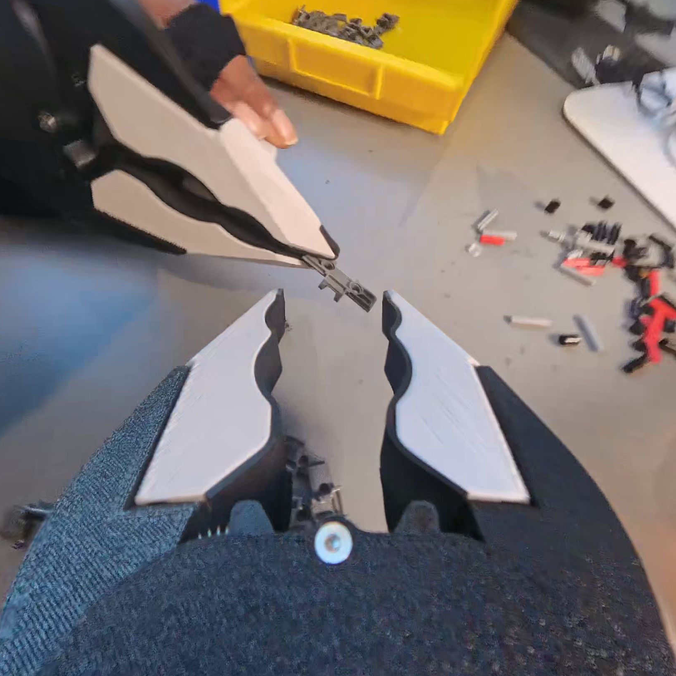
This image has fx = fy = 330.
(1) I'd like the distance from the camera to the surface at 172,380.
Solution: Approximately 8.8 cm.
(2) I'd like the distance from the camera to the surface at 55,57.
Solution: Approximately 10.2 cm.
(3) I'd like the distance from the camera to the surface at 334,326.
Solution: Approximately 20.9 cm.
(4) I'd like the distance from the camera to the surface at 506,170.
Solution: Approximately 26.5 cm.
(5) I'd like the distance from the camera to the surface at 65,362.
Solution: Approximately 19.8 cm.
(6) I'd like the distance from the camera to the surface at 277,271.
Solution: Approximately 22.5 cm.
